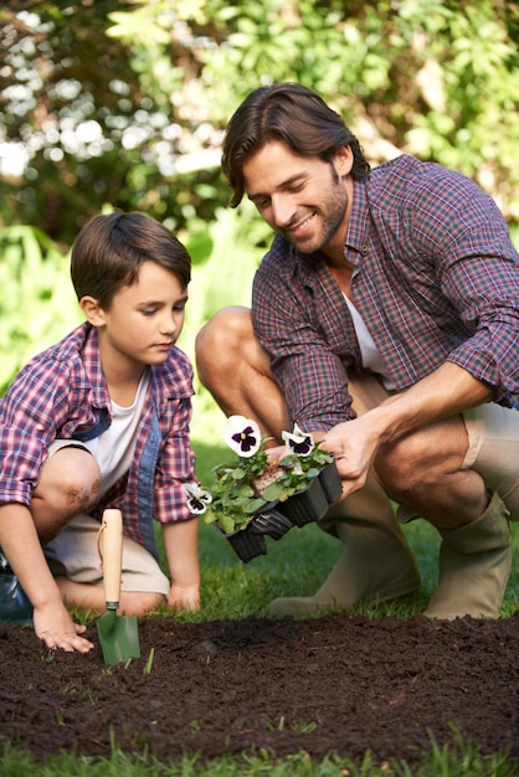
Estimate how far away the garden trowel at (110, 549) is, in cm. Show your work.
Edge pixels: (104, 510), (126, 664)
Actual size ≈ 32.4 cm
Size in the image = √((126 - 104)² + (664 - 510)²) = 156 px
Focal length ≈ 1090 px
Depth = focal length × actual size / size in the image = 1090 × 32.4 / 156 = 226.4 cm
